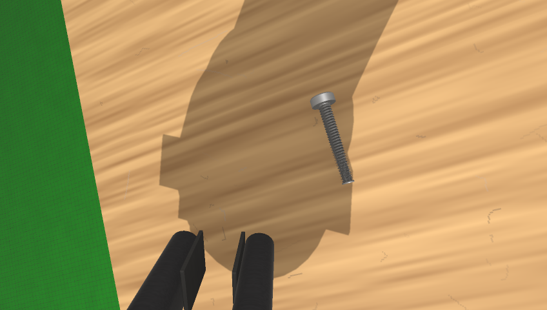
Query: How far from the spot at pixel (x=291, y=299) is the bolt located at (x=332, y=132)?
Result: About 0.082m.
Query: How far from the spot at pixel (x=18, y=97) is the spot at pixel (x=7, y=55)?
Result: About 0.190m.
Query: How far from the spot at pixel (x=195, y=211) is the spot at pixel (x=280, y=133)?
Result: About 0.063m.
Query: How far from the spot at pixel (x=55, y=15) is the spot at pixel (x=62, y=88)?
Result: About 0.284m.
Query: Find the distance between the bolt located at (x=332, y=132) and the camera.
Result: About 0.126m.
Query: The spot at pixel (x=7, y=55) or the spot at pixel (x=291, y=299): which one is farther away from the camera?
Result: Looks like the spot at pixel (x=7, y=55).
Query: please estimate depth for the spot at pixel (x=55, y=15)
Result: About 1.040m.
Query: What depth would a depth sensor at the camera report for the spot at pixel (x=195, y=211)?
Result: Around 0.152m.
